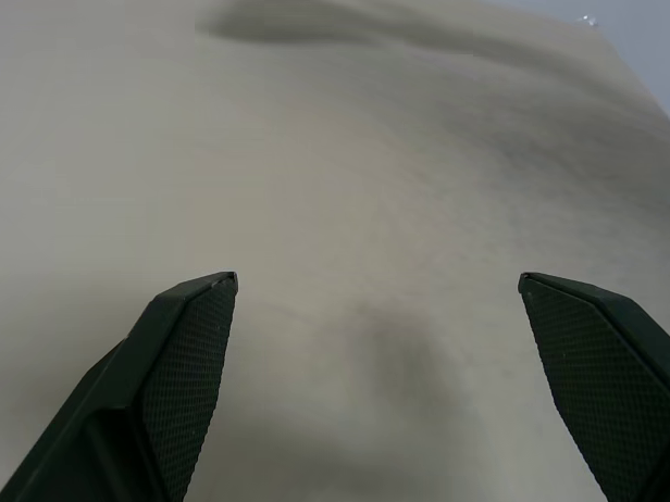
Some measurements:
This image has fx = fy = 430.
How far does the camera sit from the spot at <481, 424>, in inches? Digits only.
Answer: 4.9
Depth of the spot at <382, 462> from the viewer, in inches? Digits only.
Answer: 4.5
distance camera the spot at <655, 429>
(in inches) Digits only.
Answer: 2.4
Which sits closer to the camera, the spot at <384, 204> or the spot at <424, 60>, in this frame?
Answer: spot at <384, 204>
What's the distance between the spot at <202, 389> and the spot at <481, 424>, in inches? Digits only.
Answer: 3.4
